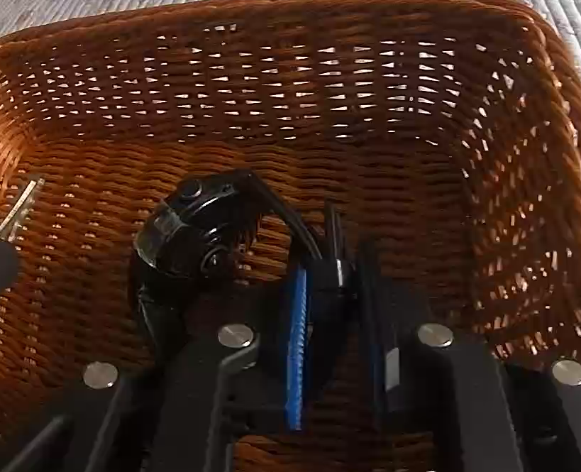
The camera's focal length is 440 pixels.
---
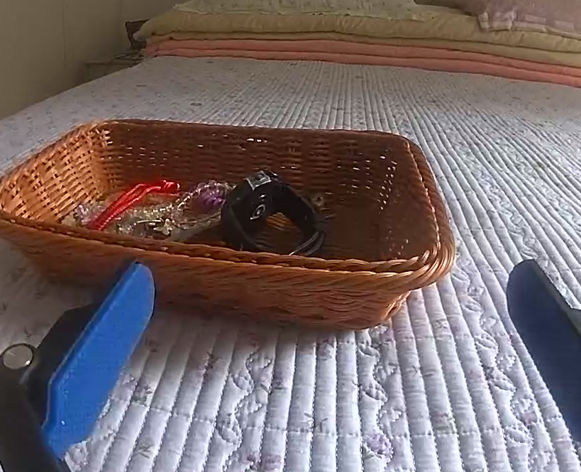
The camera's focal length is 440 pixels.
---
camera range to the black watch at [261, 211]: 0.277 meters.
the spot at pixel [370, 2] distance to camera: 1.057 meters.
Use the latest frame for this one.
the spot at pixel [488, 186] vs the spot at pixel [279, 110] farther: The spot at pixel [279, 110].
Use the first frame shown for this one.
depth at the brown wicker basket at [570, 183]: 0.096 meters.
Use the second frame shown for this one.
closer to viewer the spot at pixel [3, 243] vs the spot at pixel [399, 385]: The spot at pixel [399, 385].
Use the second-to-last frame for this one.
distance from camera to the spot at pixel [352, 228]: 0.159 meters.
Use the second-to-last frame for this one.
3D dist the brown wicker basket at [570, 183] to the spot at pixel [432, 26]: 0.077 meters.
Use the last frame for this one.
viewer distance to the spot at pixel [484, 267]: 0.288 meters.
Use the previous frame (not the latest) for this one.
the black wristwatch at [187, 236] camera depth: 0.121 meters.
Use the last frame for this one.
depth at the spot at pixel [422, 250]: 0.213 meters.
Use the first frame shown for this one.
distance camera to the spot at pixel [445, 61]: 0.144 meters.
